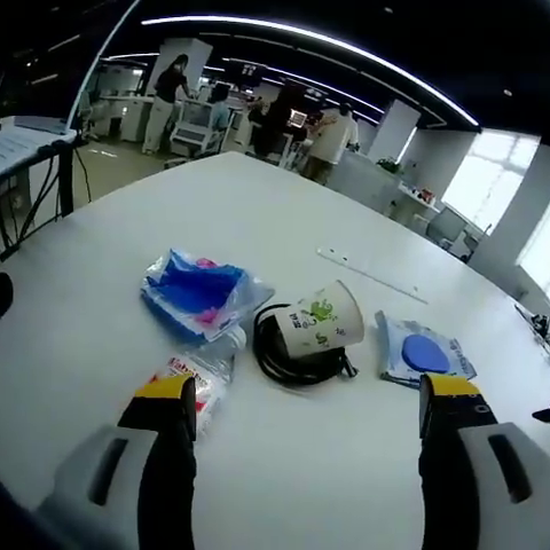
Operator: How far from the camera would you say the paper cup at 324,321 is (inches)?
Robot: 9.1 inches.
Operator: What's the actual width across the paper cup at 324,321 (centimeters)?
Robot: 7.9 centimeters.
